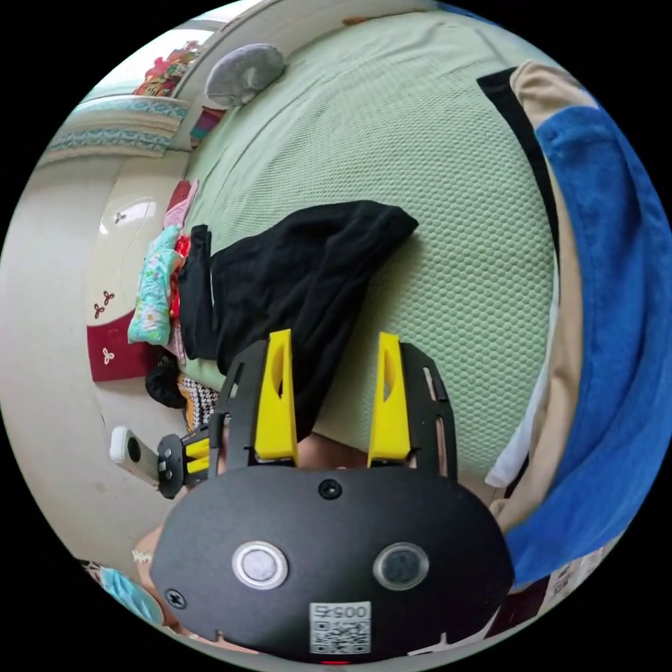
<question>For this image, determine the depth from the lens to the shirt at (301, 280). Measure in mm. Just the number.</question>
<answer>272</answer>
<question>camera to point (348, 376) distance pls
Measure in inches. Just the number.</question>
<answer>9.2</answer>
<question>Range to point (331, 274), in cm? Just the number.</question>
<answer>19.3</answer>
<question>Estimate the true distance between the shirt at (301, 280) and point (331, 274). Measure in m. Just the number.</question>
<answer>0.093</answer>
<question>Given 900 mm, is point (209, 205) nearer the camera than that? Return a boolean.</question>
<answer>true</answer>
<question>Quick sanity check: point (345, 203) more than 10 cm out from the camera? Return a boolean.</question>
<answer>true</answer>
